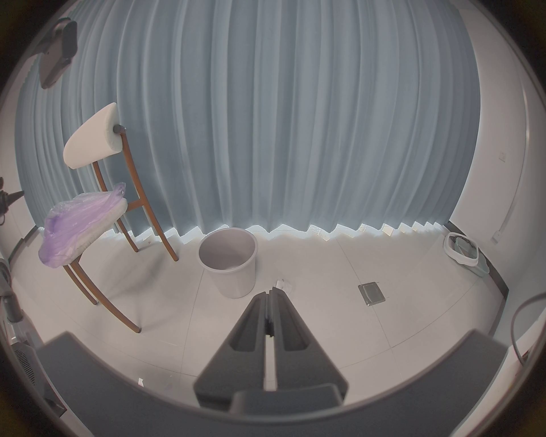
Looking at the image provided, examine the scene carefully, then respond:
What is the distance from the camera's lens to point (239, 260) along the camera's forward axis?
2.186 ft

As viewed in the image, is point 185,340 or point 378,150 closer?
point 185,340

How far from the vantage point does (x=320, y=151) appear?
0.625m

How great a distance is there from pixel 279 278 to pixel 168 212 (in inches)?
30.57

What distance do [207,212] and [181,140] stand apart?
1.349 feet

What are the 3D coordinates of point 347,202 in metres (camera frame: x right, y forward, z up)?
(0.450, 0.817, 0.099)

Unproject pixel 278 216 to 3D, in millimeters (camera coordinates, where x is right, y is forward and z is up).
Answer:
(37, 858, 15)

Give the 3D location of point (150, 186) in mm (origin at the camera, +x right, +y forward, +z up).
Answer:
(-681, 669, 182)

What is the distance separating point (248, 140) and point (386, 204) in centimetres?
89.3

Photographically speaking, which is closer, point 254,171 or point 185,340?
point 185,340

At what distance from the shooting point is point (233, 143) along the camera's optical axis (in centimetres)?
61.7

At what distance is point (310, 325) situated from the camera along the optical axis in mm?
455

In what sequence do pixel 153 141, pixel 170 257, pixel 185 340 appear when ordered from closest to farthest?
pixel 185 340 → pixel 153 141 → pixel 170 257

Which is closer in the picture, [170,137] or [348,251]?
[170,137]

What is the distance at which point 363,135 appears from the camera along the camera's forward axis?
601mm

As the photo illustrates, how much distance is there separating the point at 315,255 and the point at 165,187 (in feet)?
2.825

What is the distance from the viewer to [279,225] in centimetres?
89.8

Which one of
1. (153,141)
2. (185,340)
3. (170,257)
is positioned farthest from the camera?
(170,257)

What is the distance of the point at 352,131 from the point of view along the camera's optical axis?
0.566 meters

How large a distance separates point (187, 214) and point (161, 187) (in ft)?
0.763

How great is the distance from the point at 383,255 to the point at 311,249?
440mm

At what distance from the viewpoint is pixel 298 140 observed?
62.6 cm

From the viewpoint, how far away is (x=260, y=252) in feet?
2.508
